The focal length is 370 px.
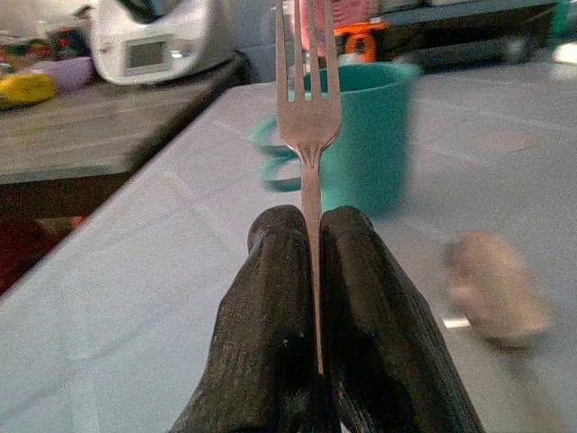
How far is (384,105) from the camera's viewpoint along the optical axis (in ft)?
0.667

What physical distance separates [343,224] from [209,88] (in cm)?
71.2

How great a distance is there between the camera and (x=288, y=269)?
0.068 metres

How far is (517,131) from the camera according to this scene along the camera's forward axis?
344 mm

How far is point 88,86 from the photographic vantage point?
944 mm

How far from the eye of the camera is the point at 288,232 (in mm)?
80

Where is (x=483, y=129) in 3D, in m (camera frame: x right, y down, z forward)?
(0.190, -0.080, 0.357)

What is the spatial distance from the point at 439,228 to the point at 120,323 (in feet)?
0.660

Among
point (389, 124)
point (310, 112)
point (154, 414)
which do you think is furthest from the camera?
point (389, 124)

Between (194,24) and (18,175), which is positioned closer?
(18,175)

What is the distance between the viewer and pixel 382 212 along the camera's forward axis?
0.823 ft

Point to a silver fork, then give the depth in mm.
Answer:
(306, 104), 132 mm

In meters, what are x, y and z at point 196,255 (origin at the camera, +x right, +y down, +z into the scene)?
(-0.063, 0.030, 0.252)

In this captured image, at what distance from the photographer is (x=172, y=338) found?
0.192 metres

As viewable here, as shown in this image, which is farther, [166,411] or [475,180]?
[475,180]

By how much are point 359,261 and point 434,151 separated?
295 mm

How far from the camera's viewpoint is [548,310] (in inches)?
6.82

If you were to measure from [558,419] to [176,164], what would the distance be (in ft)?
1.222
